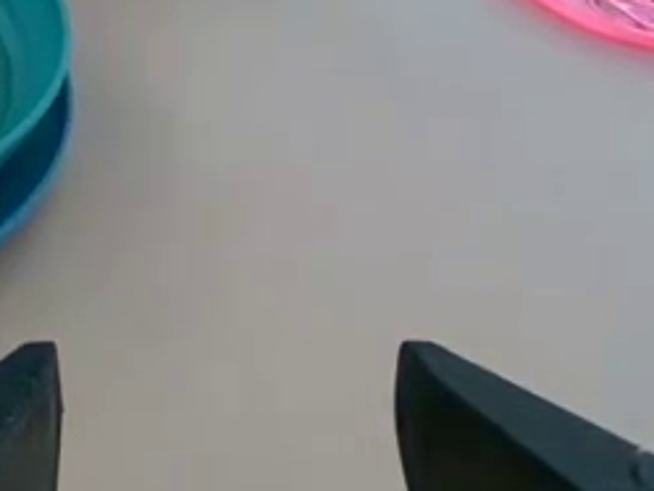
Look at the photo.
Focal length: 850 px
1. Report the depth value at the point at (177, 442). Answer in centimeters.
About 22.8 cm.
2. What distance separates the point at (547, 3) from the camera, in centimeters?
I'd estimate 55.9 cm.
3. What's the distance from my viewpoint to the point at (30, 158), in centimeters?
I'd say 25.5 cm.
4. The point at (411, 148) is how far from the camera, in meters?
It's 0.385 m away.
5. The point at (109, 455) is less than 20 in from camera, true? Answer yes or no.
yes
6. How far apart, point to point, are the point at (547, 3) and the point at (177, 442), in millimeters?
Best guess: 422 mm.
